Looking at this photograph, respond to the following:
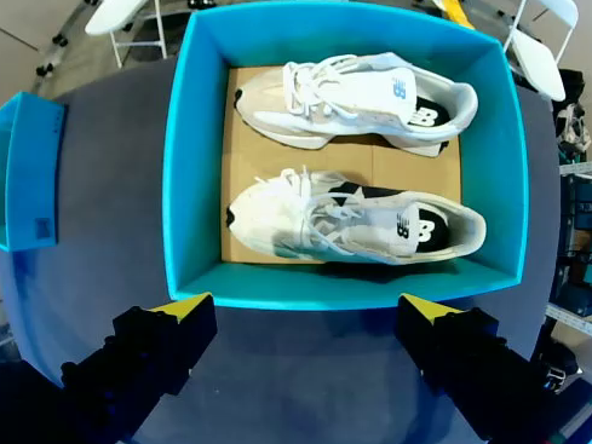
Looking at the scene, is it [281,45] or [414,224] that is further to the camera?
[281,45]

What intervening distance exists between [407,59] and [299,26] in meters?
0.159

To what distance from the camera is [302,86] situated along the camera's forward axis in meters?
0.238

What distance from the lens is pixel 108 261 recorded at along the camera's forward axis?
0.361 m

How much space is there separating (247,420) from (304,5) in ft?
2.089

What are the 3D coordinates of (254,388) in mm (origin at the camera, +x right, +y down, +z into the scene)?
(-73, 288, 367)

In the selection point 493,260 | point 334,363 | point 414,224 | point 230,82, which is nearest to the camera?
point 414,224

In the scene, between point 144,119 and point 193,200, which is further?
point 144,119

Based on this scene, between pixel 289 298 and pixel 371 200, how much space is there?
12.2 centimetres

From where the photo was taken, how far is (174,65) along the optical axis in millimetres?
331

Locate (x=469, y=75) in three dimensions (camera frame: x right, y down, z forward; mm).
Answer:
(249, -208, 259)

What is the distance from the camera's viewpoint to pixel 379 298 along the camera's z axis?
209 mm

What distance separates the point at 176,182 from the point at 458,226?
311 mm

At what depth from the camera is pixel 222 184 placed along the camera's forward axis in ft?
1.107

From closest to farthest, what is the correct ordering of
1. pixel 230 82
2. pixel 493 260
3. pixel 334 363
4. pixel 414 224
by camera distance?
pixel 414 224 → pixel 493 260 → pixel 230 82 → pixel 334 363

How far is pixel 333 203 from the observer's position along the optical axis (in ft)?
0.828

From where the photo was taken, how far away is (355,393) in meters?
0.362

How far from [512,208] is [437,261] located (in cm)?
12.9

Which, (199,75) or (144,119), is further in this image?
(144,119)

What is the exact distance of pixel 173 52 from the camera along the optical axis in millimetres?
1073

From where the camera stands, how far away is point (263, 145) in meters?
0.332

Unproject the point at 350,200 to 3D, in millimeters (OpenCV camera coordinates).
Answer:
(55, -22, 252)

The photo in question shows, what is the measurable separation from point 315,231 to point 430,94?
0.233 metres
